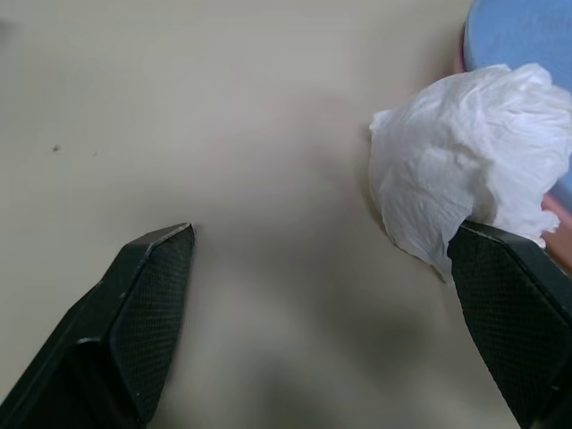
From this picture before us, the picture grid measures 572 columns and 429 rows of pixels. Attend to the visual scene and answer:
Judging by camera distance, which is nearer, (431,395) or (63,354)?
(63,354)

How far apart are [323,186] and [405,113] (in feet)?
0.14

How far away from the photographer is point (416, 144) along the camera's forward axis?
0.09 m

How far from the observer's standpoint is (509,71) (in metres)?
0.09

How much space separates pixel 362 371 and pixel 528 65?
89mm

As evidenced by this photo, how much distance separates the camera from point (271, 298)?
104 mm

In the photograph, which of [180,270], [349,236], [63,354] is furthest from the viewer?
[349,236]

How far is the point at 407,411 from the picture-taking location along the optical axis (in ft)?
0.29

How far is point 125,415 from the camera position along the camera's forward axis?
6.3cm

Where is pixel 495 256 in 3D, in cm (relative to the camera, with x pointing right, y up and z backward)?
(4.4, -0.9, -7.4)

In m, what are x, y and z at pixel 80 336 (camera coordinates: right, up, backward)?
(-0.033, -0.020, -0.056)

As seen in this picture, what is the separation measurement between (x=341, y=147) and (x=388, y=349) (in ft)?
0.24

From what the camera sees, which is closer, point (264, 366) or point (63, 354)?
point (63, 354)

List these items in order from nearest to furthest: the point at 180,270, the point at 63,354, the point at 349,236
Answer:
the point at 63,354 → the point at 180,270 → the point at 349,236

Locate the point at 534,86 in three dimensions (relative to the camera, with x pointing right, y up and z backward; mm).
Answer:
(62, 32, -87)

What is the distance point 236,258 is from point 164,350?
39mm

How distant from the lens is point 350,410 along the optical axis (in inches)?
3.52

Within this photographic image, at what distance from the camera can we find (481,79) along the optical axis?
0.09 meters

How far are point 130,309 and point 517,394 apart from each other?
74 mm

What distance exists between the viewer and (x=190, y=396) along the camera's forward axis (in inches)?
3.46

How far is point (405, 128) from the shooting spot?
94mm

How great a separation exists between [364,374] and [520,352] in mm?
40

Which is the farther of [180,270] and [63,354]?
[180,270]
